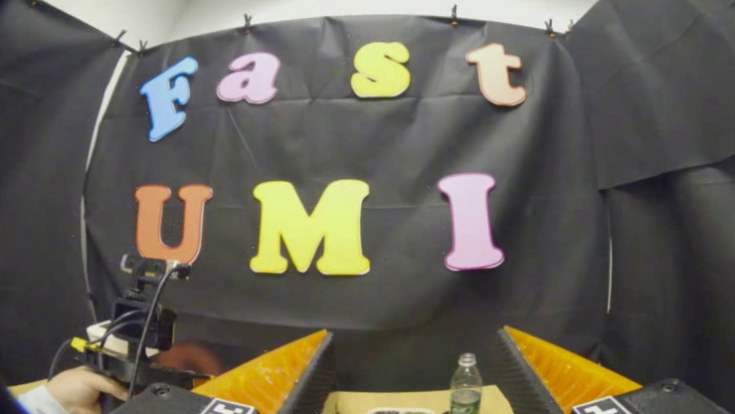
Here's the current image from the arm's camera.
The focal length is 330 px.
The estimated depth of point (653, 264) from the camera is 53.8 centimeters.
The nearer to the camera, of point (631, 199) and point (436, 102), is point (631, 199).
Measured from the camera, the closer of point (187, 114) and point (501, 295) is point (501, 295).
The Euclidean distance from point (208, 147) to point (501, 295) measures 106.9 centimeters.
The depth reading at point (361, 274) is 89.2 centimeters.
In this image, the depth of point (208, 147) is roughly 98.9 centimeters.
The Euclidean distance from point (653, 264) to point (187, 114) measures 151.7 centimeters.
